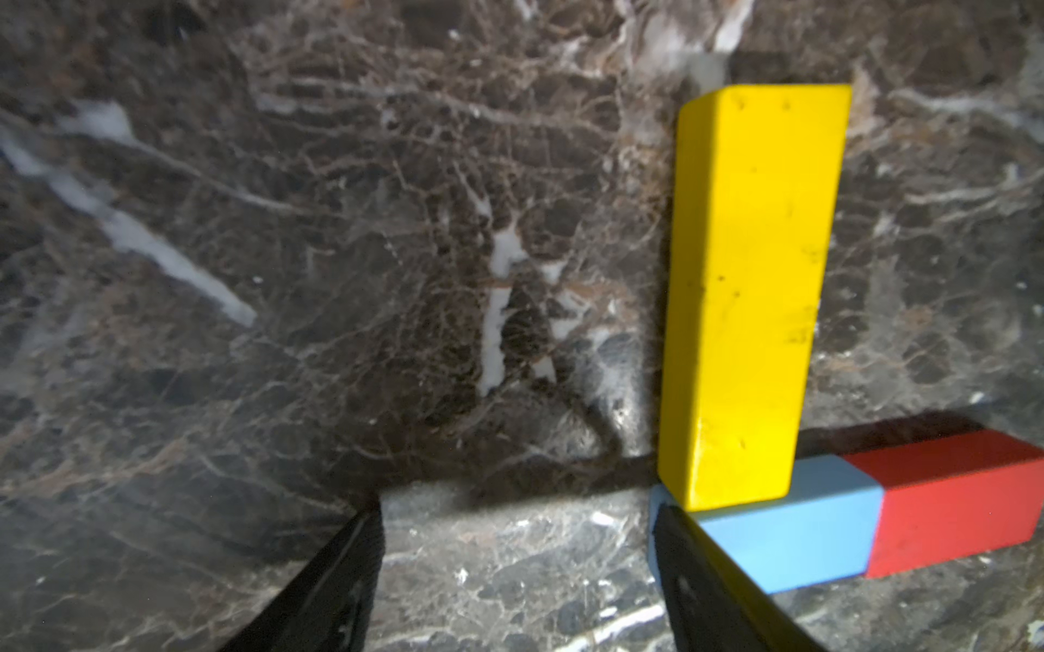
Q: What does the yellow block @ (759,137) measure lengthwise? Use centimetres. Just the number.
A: 8.7
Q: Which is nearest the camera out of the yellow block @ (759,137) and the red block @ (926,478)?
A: yellow block
